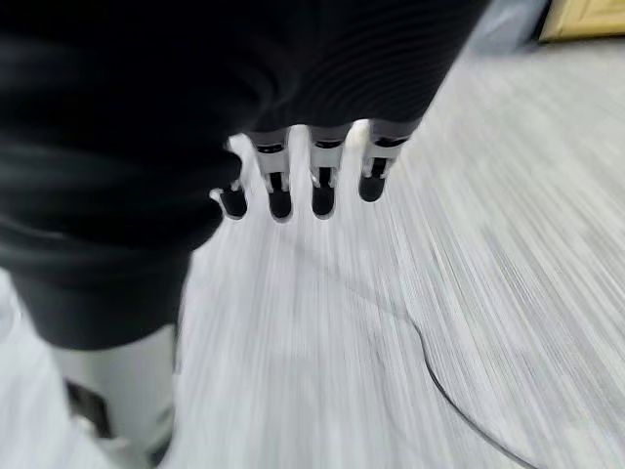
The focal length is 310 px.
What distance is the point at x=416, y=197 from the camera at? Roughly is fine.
The point at x=416, y=197 sits 34 inches from the camera.
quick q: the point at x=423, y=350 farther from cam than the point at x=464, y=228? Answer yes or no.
No.
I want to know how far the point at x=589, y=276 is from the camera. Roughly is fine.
The point at x=589, y=276 sits 26 inches from the camera.
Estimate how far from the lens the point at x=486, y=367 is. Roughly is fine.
Along the camera's viewing axis, the point at x=486, y=367 is 24 inches out.
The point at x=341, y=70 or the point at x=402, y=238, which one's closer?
The nearer to the camera, of the point at x=402, y=238 and the point at x=341, y=70, is the point at x=341, y=70.
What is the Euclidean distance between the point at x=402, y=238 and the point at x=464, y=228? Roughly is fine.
The segment joining the point at x=402, y=238 and the point at x=464, y=228 has a length of 6 inches.
